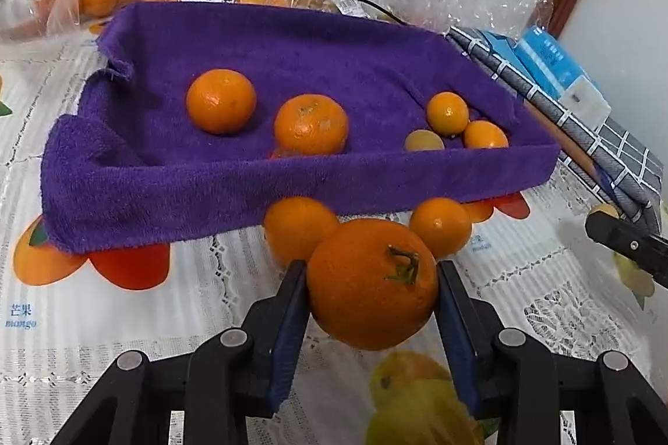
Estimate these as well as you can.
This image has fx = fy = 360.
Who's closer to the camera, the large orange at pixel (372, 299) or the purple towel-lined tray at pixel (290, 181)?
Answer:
The large orange.
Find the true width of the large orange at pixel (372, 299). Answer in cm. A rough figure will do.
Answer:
4 centimeters.
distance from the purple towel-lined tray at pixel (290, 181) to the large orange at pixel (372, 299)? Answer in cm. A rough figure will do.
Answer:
7 centimeters.
